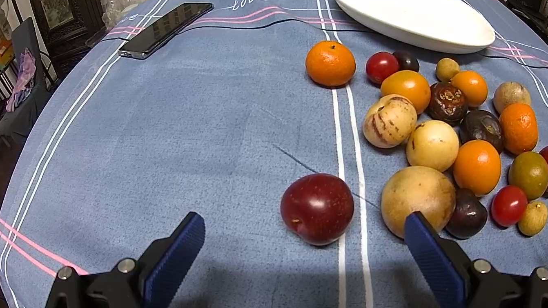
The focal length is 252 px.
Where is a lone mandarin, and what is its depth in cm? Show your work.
Pixel: (330, 63)
Edges: (307, 53), (352, 76)
Size in the image = sqrt((352 - 307)^2 + (76 - 53)^2) = 51 px
True size ≈ 4.4 cm
Distance = focal length * true size / size in the image = 252 * 4.4 / 51 = 21.7 cm
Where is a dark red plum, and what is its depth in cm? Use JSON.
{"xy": [317, 209], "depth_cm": 11.9}
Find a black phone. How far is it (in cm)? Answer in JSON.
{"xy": [167, 29], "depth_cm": 29.7}
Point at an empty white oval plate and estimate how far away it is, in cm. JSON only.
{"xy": [410, 10], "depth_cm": 32.9}
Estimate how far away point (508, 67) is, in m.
0.254
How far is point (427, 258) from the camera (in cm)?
8.2
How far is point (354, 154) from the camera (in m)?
0.175
